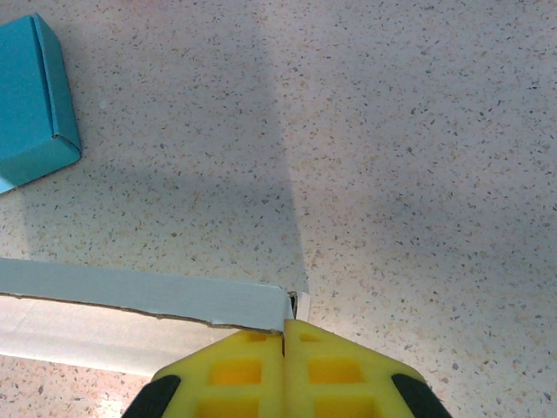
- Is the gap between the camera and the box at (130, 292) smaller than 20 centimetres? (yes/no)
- Yes.
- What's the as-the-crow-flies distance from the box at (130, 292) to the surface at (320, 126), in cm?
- The straight-line distance between the box at (130, 292) and the surface at (320, 126) is 20.3 centimetres.
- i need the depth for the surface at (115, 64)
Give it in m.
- The surface at (115, 64) is at a depth of 0.301 metres.
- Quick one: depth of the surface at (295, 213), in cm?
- The estimated depth of the surface at (295, 213) from the camera is 24.2 centimetres.
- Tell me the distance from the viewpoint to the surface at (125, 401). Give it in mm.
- From the lens, the surface at (125, 401) is about 222 millimetres away.
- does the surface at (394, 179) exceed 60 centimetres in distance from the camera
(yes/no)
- No.
